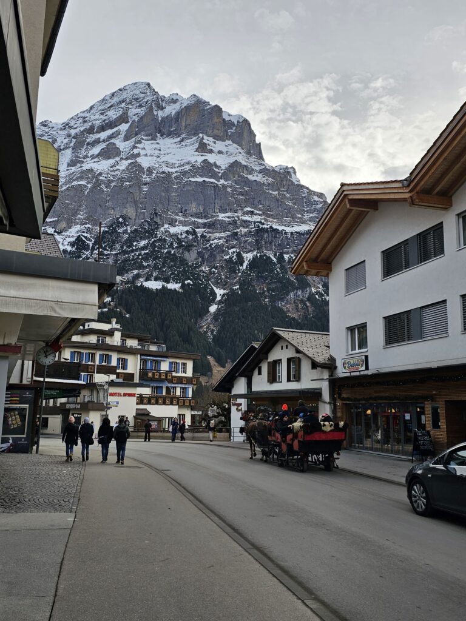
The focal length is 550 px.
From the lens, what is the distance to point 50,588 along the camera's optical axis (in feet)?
18.6

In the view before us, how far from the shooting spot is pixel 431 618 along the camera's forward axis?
17.1 feet

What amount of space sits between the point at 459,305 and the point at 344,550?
48.5 ft

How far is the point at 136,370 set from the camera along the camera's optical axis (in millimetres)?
68938

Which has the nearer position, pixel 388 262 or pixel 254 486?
pixel 254 486

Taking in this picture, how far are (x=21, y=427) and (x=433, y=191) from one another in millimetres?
18971

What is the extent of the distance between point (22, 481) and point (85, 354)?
52171 millimetres

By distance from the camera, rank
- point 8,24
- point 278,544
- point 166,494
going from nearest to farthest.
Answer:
point 8,24 < point 278,544 < point 166,494

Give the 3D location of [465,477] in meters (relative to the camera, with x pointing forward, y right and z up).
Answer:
(9.59, 4.06, -2.92)

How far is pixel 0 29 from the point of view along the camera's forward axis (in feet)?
8.79

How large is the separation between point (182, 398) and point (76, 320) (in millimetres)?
62006

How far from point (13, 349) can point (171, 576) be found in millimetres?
8594

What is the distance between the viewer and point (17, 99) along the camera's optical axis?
3.38m

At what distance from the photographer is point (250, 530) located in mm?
9039

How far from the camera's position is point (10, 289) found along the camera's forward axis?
11023 millimetres

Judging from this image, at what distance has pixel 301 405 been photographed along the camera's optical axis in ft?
62.3

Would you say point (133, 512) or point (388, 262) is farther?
point (388, 262)

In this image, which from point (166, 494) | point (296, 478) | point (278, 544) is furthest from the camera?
point (296, 478)

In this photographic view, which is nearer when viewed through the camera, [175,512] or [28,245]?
[175,512]

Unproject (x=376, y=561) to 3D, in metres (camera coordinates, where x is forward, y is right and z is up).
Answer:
(7.18, 1.88, -3.28)

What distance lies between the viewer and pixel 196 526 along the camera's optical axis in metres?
9.18

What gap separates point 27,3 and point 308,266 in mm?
24270

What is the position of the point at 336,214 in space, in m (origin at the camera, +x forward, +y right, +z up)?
(27.17, 5.12, 4.76)
